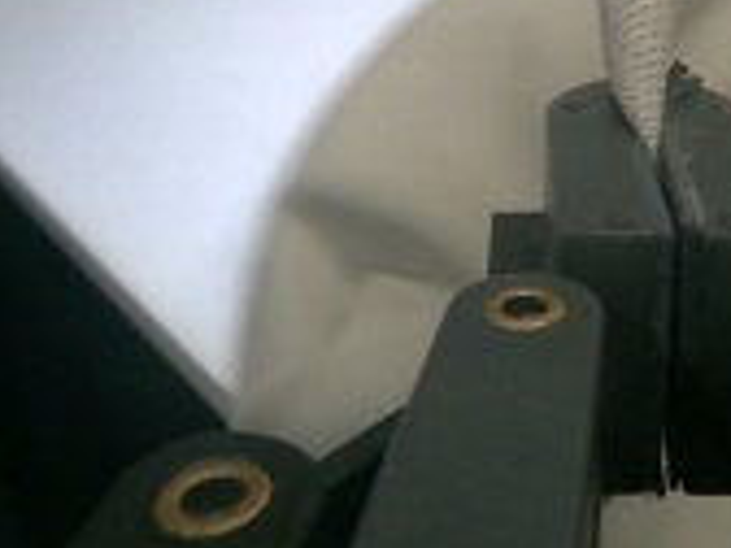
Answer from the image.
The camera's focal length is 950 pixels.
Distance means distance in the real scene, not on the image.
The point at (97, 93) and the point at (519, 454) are 6.8 in apart.
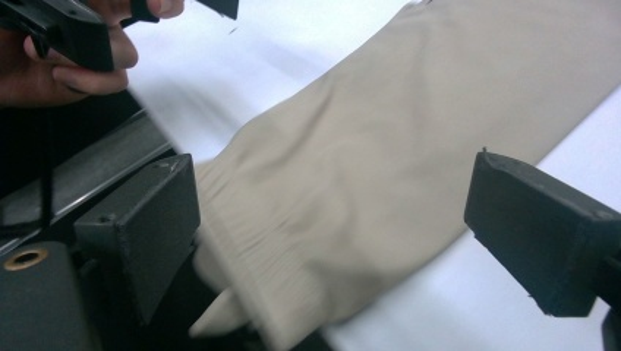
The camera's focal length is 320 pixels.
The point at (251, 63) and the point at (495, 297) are 11.2 in apart.
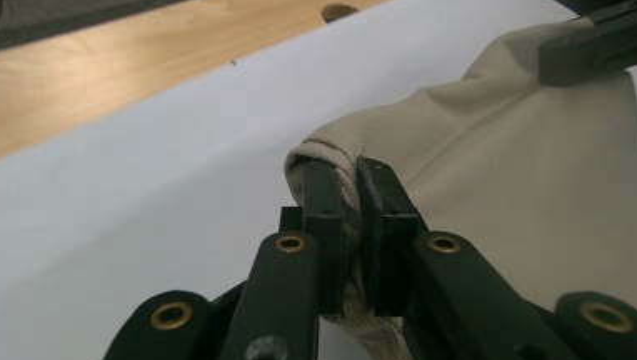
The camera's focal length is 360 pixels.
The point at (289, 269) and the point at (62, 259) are 5.4 in apart.
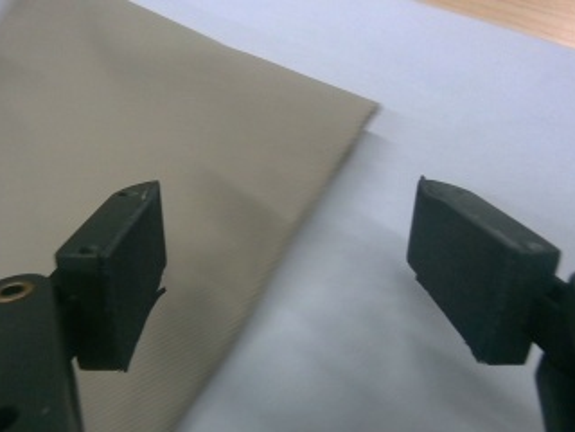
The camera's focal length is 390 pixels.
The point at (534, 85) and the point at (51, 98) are 7.6 in apart.
